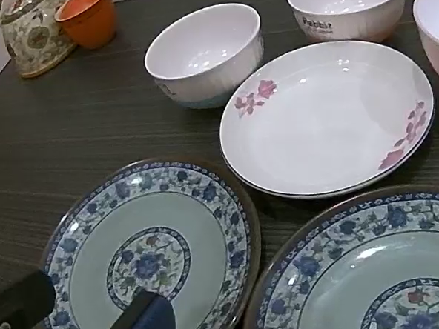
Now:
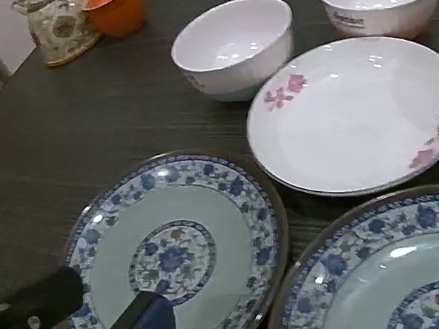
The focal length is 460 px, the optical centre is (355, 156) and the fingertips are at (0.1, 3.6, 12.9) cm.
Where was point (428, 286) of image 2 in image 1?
[401, 284]
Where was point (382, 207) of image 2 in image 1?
[352, 208]
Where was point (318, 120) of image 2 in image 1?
[288, 124]
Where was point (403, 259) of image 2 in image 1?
[374, 259]
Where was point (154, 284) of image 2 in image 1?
[131, 290]
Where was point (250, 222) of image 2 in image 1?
[224, 227]
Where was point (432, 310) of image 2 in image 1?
[405, 308]
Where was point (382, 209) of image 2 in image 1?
[352, 210]
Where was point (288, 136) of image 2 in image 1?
[259, 141]
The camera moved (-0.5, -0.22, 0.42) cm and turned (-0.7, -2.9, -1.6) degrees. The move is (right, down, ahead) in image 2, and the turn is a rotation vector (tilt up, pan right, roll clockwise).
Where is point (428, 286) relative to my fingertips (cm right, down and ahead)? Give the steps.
Match in image 1: (401, 284)
Lens distortion: small
With the camera's turn undone = (401, 284) rotated by (0.7, 2.9, 1.6) degrees = (421, 280)
Disparity in x = 421 - 428 = -7 px, too small to triangulate
Estimated depth ≈ 27.0 cm
Right of the camera ≈ 4.5 cm
Down from the camera ≈ 7.9 cm
Offset = (right, down, depth) - fingertips = (4.5, 7.9, 27.0) - (0.1, 3.6, 12.9) = (4.4, 4.3, 14.1) cm
Between the fingers? no
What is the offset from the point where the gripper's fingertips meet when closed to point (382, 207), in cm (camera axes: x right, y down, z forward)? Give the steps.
Match in image 1: (352, 208)
Lens distortion: small
With the camera's turn undone = (352, 208) rotated by (0.7, 2.9, 1.6) degrees = (374, 203)
Disparity in x = 374 - 382 = -8 px, too small to triangulate
Estimated depth ≈ 29.5 cm
Right of the camera = (x - centre x) · depth / focal length = (382 - 355) · 29.5 / 460 = 1.7 cm
Down from the camera = (y - centre y) · depth / focal length = (207 - 156) · 29.5 / 460 = 3.3 cm
Offset = (right, down, depth) - fingertips = (1.7, 3.3, 29.5) - (0.1, 3.6, 12.9) = (1.6, -0.3, 16.6) cm
Between the fingers? no
